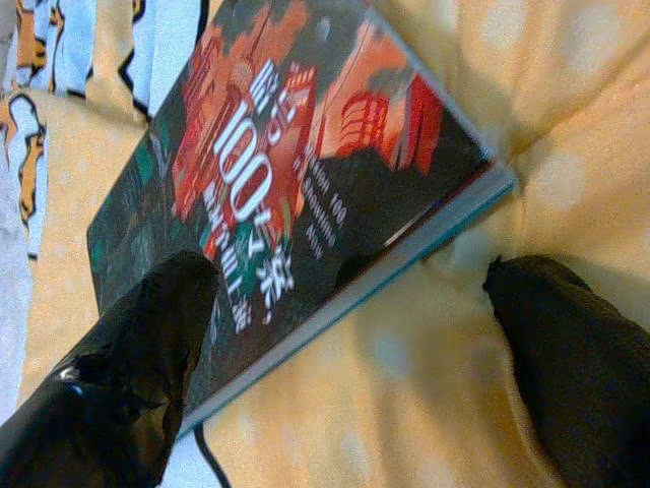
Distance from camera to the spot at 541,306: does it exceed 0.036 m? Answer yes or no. yes
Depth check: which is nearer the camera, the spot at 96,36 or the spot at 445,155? The nearer to the camera, of the spot at 96,36 and the spot at 445,155, is the spot at 445,155.
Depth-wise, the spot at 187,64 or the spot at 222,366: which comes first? Measured from the camera, the closer of the spot at 187,64 and the spot at 222,366 is the spot at 222,366.
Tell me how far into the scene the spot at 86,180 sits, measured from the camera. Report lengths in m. The spot at 86,180 has a depth from the camera of 0.266 m.
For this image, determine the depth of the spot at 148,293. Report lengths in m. From the lens, the spot at 148,293 is about 0.074 m away.
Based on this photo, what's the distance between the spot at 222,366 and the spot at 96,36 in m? The vector from the spot at 222,366 to the spot at 96,36 has a length of 0.296 m.
